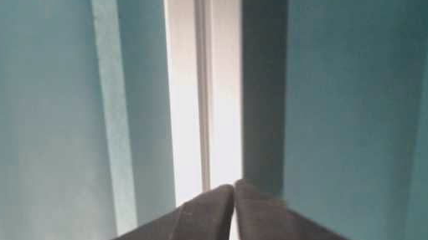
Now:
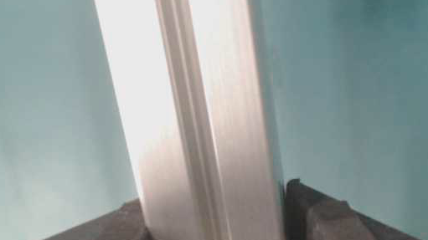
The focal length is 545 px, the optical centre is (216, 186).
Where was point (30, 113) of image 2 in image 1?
out of view
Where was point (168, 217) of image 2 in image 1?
moved
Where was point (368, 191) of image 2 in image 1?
out of view
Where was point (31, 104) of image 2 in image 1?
out of view
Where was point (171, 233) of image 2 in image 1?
moved
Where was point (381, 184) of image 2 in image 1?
out of view
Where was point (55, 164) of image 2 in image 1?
out of view
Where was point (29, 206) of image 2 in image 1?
out of view
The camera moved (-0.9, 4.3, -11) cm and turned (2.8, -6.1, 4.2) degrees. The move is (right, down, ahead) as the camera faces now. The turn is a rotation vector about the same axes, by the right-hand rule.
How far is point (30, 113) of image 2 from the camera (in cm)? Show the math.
Same point in image 1: out of view, so can't triangulate
Depth ≈ 36.8 cm
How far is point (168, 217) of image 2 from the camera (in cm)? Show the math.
Same point in image 1: it moved, so can't triangulate
Depth ≈ 11.7 cm
